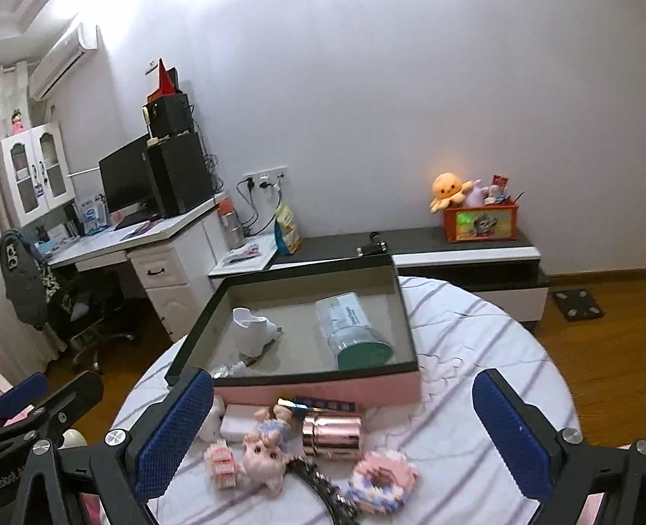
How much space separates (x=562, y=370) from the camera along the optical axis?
94.1 centimetres

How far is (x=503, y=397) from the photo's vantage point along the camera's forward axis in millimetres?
79

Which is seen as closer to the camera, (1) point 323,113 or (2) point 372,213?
(1) point 323,113

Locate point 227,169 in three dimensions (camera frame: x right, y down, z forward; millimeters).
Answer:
(-513, -502, 1559)

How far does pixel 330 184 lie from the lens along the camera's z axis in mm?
1496

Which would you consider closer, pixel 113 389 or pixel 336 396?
pixel 336 396

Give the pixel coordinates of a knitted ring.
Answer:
[384,480]

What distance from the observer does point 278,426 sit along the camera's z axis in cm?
24.9

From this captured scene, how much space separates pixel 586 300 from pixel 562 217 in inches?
18.66

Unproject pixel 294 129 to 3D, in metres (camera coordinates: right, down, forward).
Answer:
(-0.141, -0.642, 1.400)

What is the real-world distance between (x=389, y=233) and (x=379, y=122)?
53.8 cm

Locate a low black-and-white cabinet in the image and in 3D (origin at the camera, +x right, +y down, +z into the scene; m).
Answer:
(473, 251), at (0.613, -0.054, 1.166)

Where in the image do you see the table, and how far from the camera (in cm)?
(473, 341), 33.5 cm

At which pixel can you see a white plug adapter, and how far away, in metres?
(253, 326), 0.375 metres

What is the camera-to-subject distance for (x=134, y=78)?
1386 mm

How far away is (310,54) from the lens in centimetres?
121.3

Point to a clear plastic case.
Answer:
(347, 314)

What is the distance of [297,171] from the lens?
149.5cm

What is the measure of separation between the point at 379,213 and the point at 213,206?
840mm

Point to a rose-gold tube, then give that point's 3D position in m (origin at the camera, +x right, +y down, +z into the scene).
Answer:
(332, 436), at (0.006, 0.145, 0.231)

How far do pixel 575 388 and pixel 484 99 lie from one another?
130.6 cm

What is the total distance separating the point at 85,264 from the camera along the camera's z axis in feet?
4.478

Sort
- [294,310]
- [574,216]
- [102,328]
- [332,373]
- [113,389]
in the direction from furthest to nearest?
[102,328] → [113,389] → [574,216] → [294,310] → [332,373]
